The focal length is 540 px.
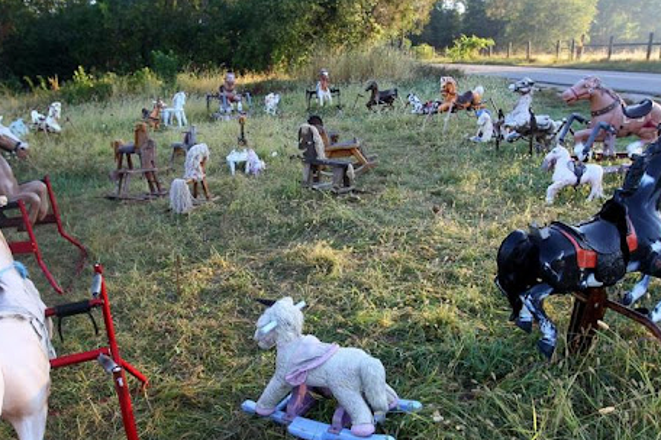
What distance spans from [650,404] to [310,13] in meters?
17.5

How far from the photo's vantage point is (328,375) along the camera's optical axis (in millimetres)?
2345

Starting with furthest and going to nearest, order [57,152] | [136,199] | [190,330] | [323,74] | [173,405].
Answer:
[323,74], [57,152], [136,199], [190,330], [173,405]

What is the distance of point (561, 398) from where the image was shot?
2.45 meters

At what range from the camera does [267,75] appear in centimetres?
1839

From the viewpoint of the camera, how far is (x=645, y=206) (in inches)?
102

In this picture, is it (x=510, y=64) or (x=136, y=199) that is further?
(x=510, y=64)

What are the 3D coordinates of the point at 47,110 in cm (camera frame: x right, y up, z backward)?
(-662, 255, -1250)

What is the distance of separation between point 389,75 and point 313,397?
50.5 ft

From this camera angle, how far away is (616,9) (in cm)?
6940

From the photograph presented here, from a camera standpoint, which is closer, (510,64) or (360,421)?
(360,421)

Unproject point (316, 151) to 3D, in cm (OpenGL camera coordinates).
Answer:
(-16, 80, -629)

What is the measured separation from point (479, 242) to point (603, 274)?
208 centimetres

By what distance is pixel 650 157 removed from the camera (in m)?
2.69

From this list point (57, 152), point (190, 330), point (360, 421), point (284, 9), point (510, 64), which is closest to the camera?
point (360, 421)

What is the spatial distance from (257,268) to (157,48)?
1618cm

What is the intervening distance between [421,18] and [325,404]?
21.3 m

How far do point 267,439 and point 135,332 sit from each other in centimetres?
145

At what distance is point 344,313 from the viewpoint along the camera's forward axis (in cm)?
360

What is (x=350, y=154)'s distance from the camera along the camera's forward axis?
6999 mm

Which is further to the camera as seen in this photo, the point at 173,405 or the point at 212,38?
the point at 212,38

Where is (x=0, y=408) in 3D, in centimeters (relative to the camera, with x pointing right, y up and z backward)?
(-111, -63, -174)

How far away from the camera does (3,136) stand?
168 inches
